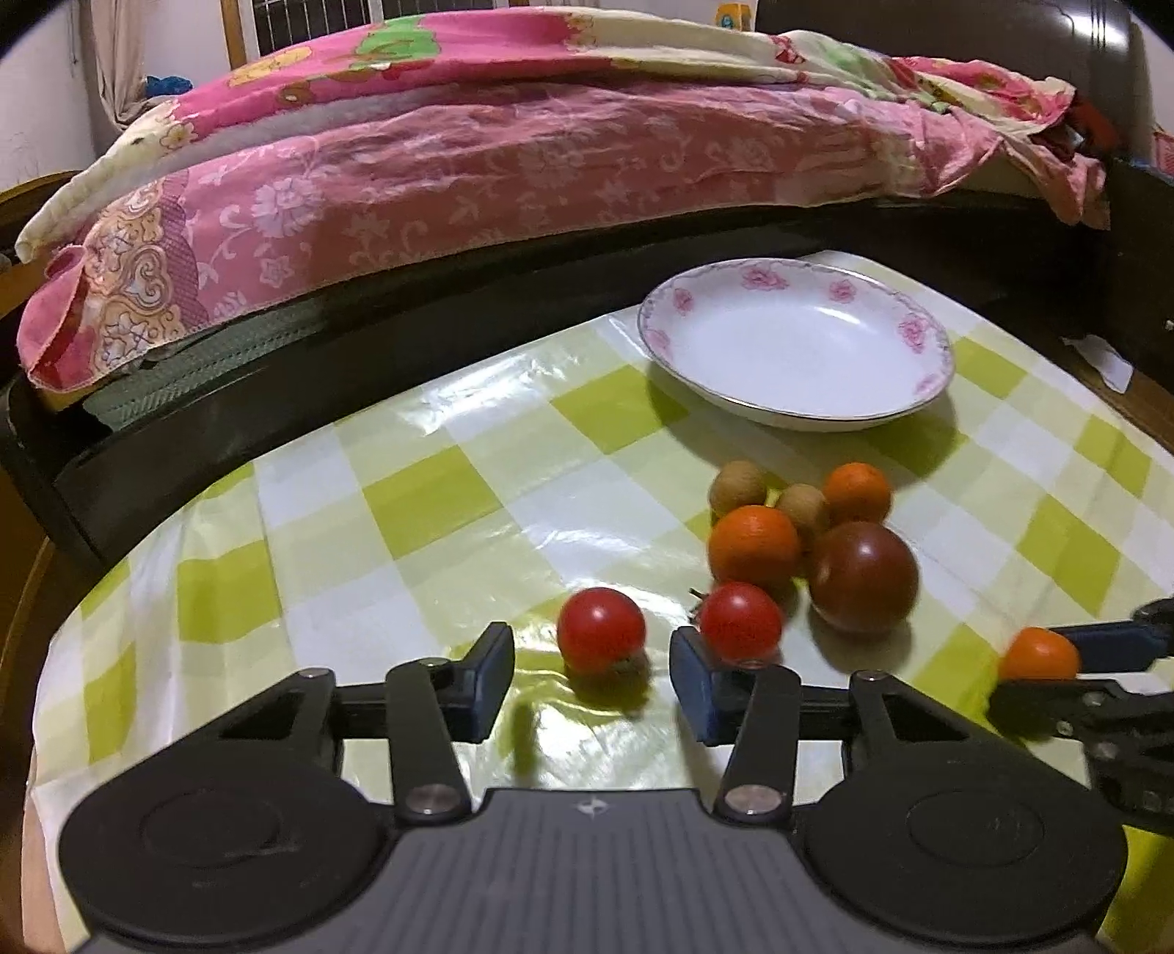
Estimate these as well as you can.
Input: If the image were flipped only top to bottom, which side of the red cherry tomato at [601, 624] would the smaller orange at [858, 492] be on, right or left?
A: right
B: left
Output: A
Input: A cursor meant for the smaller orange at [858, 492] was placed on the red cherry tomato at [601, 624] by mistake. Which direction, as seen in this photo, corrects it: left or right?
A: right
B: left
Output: A
